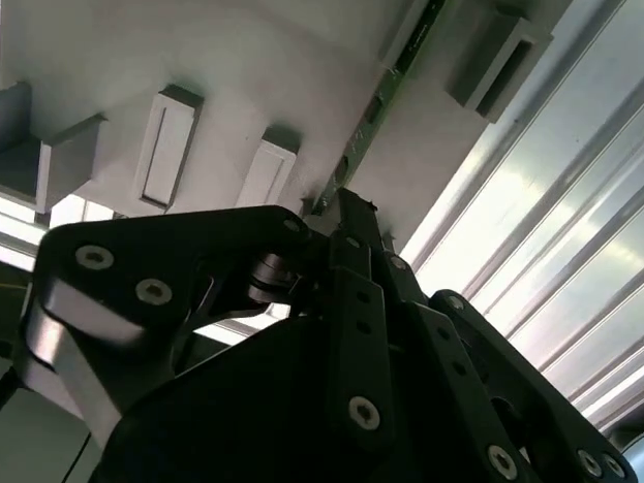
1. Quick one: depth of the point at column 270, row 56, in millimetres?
171
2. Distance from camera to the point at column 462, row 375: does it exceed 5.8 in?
no
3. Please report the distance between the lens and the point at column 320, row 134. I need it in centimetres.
18.8
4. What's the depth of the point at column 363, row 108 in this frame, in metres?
0.181
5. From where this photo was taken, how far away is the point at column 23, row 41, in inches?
6.8
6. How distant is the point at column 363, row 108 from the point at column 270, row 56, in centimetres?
4.6
